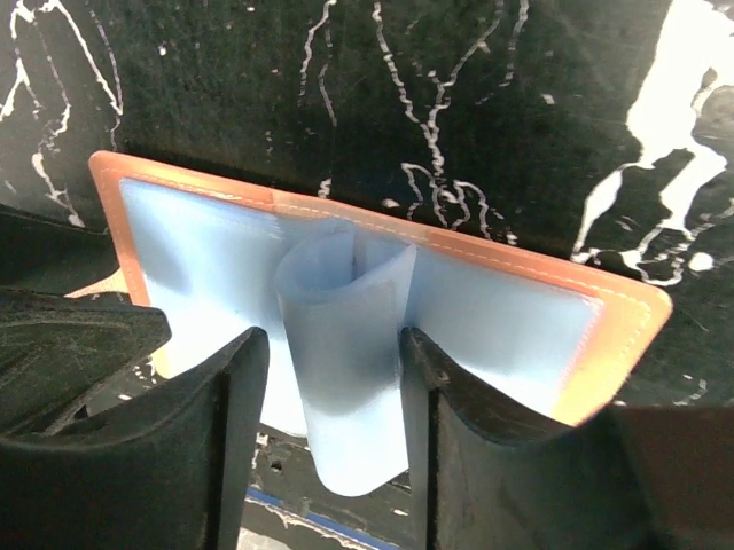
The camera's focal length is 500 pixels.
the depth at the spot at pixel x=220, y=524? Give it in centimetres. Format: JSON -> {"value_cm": 9.8}
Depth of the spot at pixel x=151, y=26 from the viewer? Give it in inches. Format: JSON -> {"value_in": 4.7}
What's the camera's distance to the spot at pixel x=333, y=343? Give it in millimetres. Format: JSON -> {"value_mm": 126}
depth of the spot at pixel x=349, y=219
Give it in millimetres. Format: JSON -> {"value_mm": 132}
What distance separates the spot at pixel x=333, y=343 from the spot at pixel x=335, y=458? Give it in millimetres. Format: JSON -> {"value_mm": 50}
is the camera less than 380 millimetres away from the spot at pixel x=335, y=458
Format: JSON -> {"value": true}
